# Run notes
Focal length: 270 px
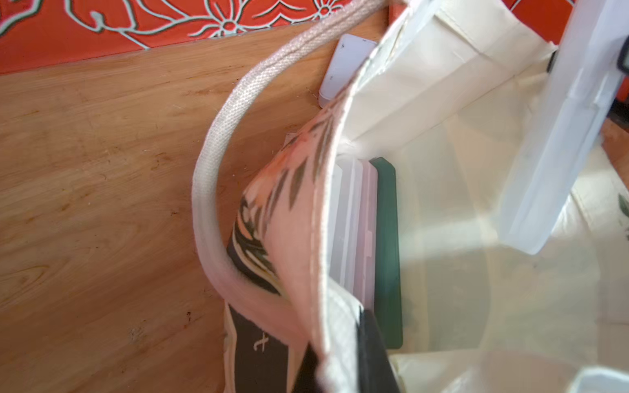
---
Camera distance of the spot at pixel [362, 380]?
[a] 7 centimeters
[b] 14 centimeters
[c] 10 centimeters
a
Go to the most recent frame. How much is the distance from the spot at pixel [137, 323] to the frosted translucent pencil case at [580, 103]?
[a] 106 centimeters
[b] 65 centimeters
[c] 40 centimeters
c
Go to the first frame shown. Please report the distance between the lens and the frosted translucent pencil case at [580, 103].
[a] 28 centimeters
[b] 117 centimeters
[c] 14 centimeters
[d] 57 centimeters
c
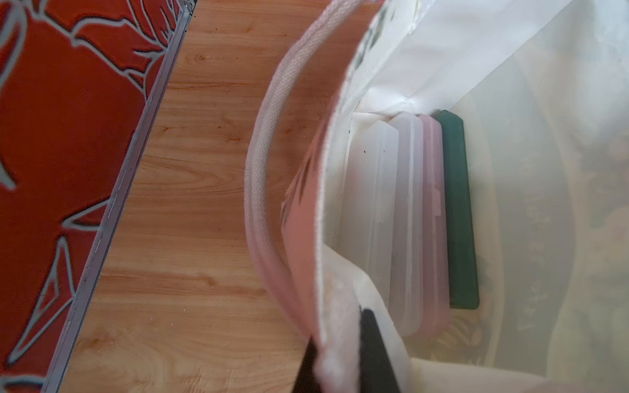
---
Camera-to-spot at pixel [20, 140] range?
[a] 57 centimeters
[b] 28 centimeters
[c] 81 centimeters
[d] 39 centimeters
b
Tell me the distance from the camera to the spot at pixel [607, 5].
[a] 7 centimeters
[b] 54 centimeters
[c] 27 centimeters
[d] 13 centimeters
d
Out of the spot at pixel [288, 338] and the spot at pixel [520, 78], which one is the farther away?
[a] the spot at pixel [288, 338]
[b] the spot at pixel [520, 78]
a
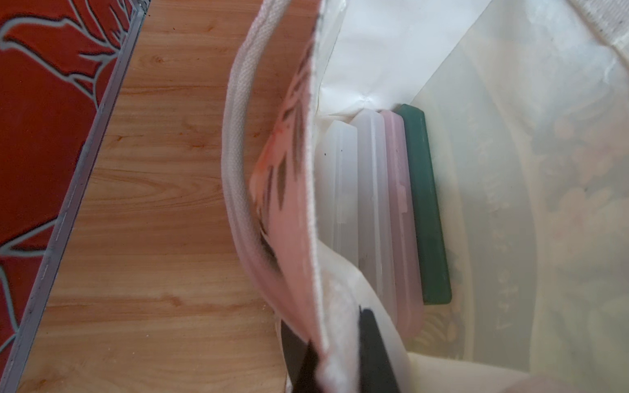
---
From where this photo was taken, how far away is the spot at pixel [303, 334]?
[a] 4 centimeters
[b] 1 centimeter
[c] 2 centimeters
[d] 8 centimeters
d
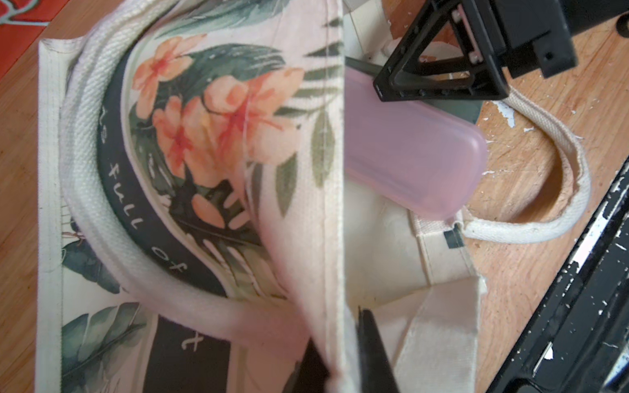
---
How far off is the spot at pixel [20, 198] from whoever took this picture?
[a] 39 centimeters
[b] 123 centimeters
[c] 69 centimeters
a
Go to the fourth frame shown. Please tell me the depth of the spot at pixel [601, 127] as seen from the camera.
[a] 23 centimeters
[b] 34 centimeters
a
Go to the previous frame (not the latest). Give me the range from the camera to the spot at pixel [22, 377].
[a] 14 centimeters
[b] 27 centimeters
b
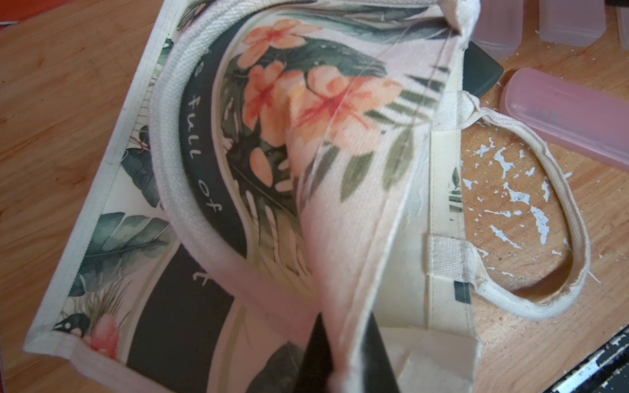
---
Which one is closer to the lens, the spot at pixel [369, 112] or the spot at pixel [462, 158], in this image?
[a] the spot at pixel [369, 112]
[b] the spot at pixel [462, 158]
a
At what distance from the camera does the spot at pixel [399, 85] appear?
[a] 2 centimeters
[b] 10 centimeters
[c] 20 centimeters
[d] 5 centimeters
b
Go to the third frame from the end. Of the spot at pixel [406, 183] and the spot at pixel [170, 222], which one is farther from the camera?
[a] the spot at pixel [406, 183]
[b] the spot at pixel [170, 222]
b
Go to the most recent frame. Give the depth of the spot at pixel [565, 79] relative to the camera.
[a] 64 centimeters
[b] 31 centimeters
b
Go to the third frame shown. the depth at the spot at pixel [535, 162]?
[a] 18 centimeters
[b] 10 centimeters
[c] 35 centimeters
a
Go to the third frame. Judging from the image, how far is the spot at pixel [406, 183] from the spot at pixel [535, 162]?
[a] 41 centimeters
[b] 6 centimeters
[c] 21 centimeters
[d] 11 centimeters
d
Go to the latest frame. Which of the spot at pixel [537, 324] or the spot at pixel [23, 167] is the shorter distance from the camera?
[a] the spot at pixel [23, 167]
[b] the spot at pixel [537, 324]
b
